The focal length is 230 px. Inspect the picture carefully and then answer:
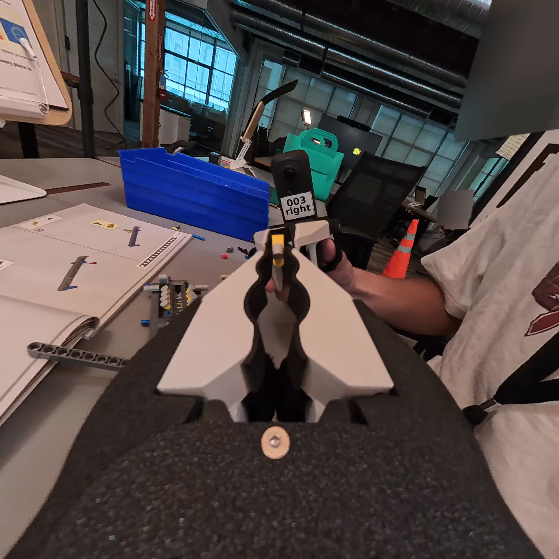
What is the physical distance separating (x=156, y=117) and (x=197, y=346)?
4.881 m

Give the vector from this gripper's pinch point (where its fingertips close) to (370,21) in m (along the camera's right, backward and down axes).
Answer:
(1.435, -3.534, -4.047)

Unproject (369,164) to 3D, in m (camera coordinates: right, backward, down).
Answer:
(0.508, -1.321, -0.647)

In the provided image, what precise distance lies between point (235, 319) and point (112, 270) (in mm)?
287

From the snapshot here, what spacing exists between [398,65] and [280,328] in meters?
5.623

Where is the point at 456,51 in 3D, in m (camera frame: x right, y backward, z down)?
(2.751, -3.636, -3.541)

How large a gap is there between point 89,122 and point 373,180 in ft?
3.976

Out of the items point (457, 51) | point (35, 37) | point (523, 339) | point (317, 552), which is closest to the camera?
point (317, 552)

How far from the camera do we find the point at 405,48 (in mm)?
3789

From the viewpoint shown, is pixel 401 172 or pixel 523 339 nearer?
pixel 523 339

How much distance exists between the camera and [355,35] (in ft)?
12.558

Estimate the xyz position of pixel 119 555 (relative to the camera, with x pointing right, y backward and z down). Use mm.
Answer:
(-25, -37, 43)

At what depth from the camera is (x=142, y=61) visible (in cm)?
479.5

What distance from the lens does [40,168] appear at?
49.7cm

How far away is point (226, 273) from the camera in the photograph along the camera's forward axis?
1.243 ft

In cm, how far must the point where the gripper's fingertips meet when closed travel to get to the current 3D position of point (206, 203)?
36.8

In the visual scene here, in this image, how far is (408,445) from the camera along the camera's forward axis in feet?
0.163

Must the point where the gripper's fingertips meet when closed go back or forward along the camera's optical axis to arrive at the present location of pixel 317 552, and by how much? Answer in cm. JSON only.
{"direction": "back", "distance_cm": 11.6}

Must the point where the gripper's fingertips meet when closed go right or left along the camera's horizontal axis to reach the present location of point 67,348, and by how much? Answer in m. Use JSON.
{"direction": "left", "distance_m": 0.152}

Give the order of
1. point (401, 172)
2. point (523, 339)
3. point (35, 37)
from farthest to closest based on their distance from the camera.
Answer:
point (401, 172) → point (35, 37) → point (523, 339)

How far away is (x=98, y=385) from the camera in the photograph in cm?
18.4

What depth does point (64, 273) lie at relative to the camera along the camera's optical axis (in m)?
0.266

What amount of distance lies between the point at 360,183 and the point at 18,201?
4.490ft

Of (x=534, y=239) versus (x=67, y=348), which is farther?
(x=534, y=239)

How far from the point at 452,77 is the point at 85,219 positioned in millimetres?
5700

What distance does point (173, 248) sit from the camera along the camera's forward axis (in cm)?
38.9

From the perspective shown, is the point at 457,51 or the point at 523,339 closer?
the point at 523,339
